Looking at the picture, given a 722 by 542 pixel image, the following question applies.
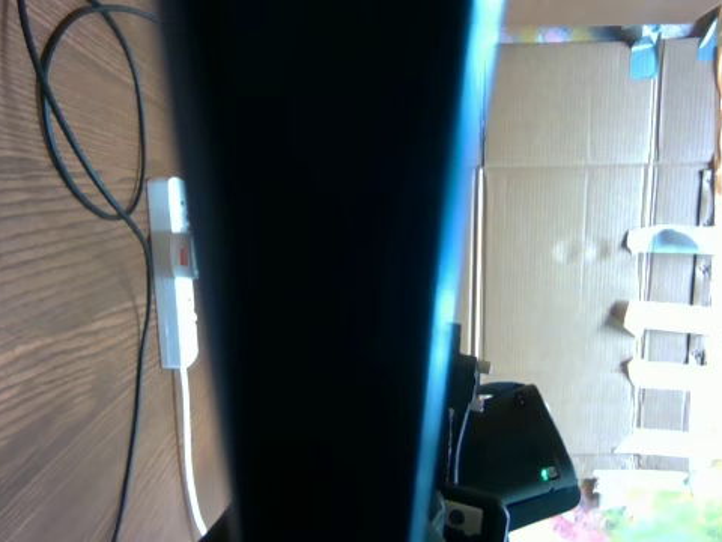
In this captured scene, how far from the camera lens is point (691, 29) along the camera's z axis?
0.879 meters

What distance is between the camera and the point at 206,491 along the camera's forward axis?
63.7 cm

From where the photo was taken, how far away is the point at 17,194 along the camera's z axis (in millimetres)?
295

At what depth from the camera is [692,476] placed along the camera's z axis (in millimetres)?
1008

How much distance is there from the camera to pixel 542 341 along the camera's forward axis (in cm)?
96.3

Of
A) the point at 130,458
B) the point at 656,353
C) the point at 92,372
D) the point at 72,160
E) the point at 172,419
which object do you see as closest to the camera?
the point at 72,160

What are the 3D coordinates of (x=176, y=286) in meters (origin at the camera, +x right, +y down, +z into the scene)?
(-0.191, 0.016, 0.495)

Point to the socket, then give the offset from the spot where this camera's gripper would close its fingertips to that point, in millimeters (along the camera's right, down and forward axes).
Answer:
(175, 271), offset (-183, -33, 392)

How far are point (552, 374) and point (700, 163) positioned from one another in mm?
467

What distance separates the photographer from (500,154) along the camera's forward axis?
2.975ft

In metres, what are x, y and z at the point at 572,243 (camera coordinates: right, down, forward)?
(0.393, -0.052, 0.934)

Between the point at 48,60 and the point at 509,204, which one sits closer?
the point at 48,60

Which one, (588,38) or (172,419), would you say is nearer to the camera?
(172,419)

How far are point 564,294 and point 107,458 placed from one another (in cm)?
82.2

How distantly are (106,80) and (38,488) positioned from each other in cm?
32.2

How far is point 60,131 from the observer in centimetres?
34.0

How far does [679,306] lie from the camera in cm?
95.4

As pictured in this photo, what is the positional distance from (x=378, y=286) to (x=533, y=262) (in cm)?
93.4
